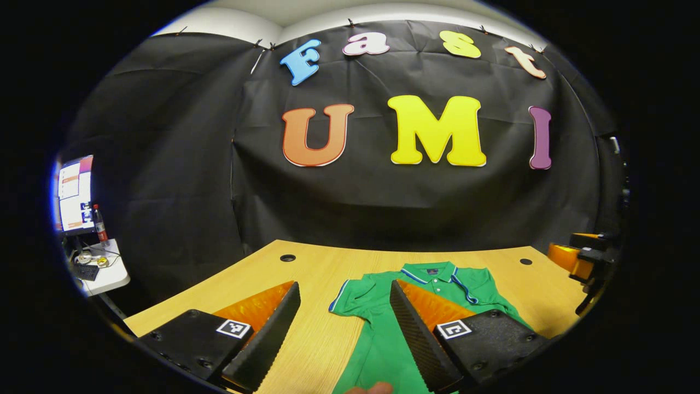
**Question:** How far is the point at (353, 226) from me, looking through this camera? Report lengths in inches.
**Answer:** 25.4 in or so.

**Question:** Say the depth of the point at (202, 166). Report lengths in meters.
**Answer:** Close to 0.544 m.

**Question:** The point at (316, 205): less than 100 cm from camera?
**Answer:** yes

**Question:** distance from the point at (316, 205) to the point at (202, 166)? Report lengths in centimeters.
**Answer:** Around 55.4 cm, point to point.

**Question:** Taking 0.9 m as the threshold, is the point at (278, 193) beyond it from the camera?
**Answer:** no

